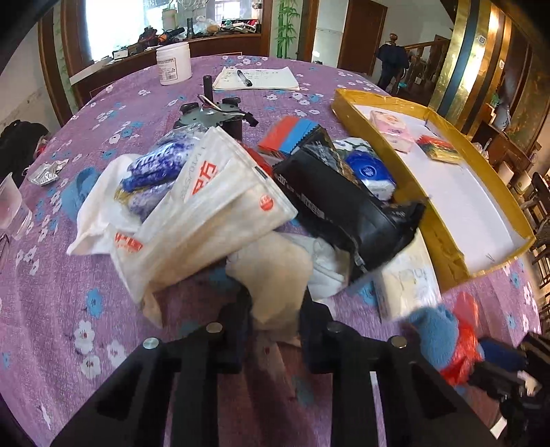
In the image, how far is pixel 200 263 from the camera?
0.109 metres

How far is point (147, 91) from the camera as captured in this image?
14.42 inches

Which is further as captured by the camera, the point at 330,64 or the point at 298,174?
the point at 330,64

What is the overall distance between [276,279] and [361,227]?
5.4 centimetres

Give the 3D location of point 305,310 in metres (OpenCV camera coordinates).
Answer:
(0.015, 0.037, 0.092)

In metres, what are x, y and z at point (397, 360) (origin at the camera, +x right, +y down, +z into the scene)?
(0.043, 0.044, 0.054)

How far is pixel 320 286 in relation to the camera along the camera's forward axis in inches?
4.64

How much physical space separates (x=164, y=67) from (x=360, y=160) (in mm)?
505

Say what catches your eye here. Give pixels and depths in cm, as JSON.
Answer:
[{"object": "blue tissue pack", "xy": [371, 172], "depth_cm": 17.1}, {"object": "white jar", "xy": [174, 64], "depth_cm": 34.0}, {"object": "white printed bag", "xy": [213, 206], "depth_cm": 10.3}, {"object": "black pouch", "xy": [344, 210], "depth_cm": 11.7}, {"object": "crumpled white cloth", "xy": [272, 272], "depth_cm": 10.7}]

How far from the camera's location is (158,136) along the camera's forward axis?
0.232m

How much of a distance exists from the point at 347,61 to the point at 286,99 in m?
4.911

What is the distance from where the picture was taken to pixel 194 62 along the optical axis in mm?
454

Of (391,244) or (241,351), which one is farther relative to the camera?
(391,244)

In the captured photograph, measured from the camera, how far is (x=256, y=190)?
11.3cm

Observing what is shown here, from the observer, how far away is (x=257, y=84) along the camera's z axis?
14.01 inches

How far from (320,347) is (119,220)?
0.154 m

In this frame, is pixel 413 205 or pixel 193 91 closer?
pixel 413 205

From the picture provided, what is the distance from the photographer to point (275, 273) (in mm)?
107
